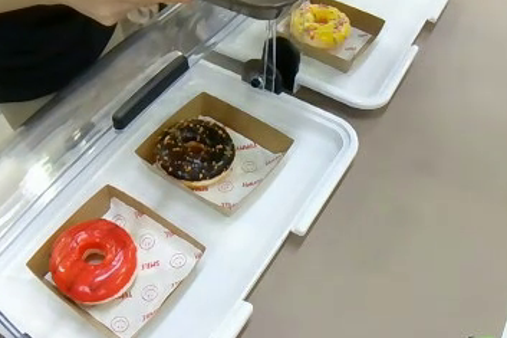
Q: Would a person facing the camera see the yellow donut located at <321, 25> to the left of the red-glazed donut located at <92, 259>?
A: yes
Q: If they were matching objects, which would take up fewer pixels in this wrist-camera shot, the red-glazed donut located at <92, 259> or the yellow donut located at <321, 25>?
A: the yellow donut
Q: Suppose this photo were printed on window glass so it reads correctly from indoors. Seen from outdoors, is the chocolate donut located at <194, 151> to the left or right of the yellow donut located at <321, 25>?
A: right
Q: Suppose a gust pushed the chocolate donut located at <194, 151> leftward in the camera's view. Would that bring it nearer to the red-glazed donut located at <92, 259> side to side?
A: yes
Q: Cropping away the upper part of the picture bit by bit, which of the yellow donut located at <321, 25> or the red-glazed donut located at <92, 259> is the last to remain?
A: the red-glazed donut
